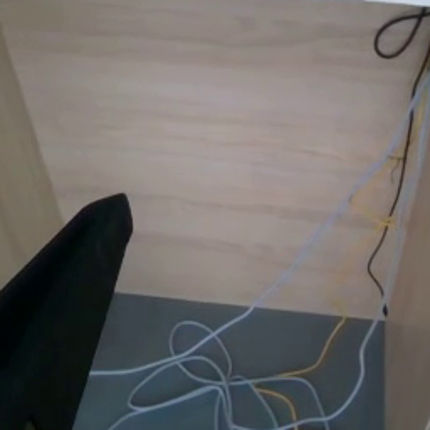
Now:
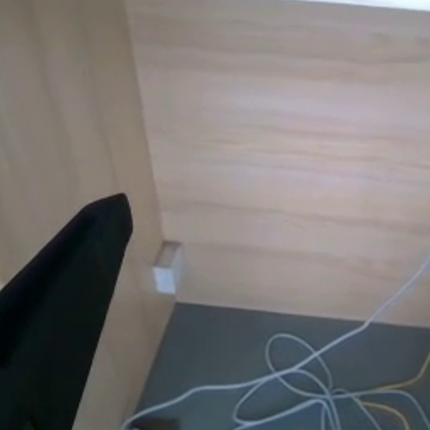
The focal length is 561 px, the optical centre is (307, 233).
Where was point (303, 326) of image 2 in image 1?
[205, 313]
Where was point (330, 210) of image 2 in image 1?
[221, 196]
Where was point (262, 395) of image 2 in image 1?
[160, 381]
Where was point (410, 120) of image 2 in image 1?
[285, 105]
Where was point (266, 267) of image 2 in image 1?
[168, 254]
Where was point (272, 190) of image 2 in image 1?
[162, 176]
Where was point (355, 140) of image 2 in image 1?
[234, 125]
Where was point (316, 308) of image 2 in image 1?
[223, 295]
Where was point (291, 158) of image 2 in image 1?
[175, 144]
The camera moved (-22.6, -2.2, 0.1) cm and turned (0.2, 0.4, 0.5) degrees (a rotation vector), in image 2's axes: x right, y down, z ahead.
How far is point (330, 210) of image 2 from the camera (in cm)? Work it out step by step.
Match in image 1: (221, 196)
Lens distortion: small
Without the rotation = (221, 196) rotated by (-0.2, -0.4, -0.5) degrees = (217, 199)
Shift in x = 217 - 330 = -113 px
Pixels from centre = 217 - 307 = -90 px
Depth = (focal length · move right - pixels from centre · move ahead) / shift = (561 · (-22.6) - (-90) · 0.1) / (-113) = (-12678.6 - (-9)) / (-113) = -12669.6 / (-113) = 112.1 cm
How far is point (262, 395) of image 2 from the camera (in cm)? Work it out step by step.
Match in image 1: (160, 381)
Lens distortion: small
Without the rotation = (160, 381) rotated by (-0.2, -0.4, -0.5) degrees = (157, 385)
Shift in x = 157 - 262 = -105 px
Pixels from centre = 157 - 307 = -150 px
Depth = (focal length · move right - pixels from centre · move ahead) / shift = (561 · (-22.6) - (-150) · 0.1) / (-105) = (-12678.6 - (-15)) / (-105) = -12663.6 / (-105) = 120.6 cm
